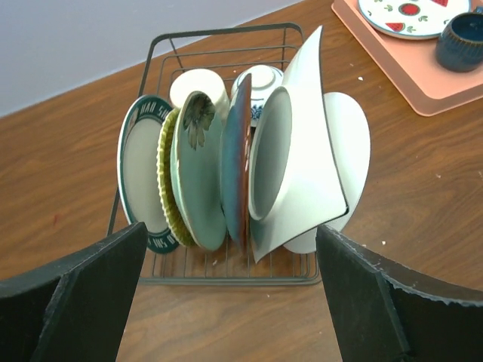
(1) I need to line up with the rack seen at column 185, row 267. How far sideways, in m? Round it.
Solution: Around 0.08 meters left.
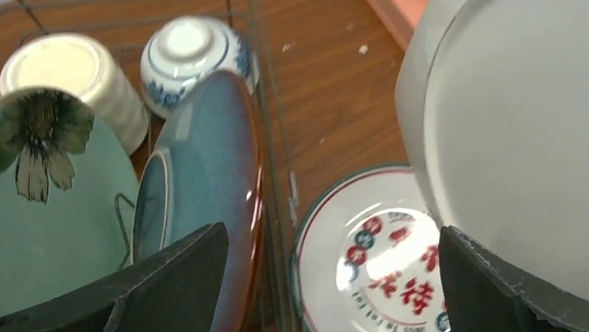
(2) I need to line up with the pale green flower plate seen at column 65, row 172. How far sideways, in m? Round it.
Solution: Around 0.19 meters left.
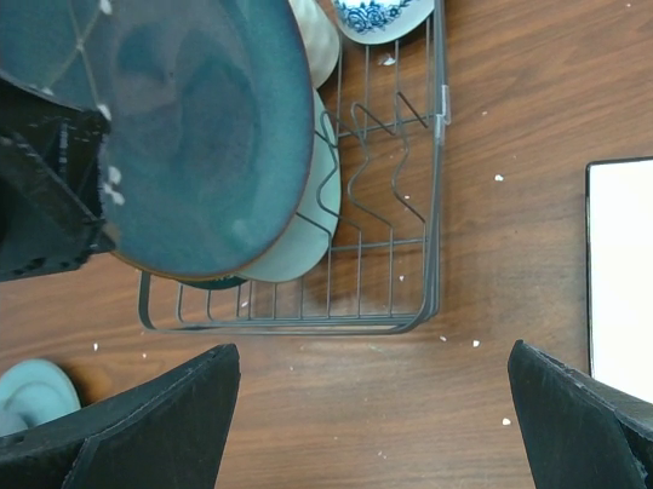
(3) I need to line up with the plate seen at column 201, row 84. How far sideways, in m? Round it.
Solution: Around 0.11 meters left.
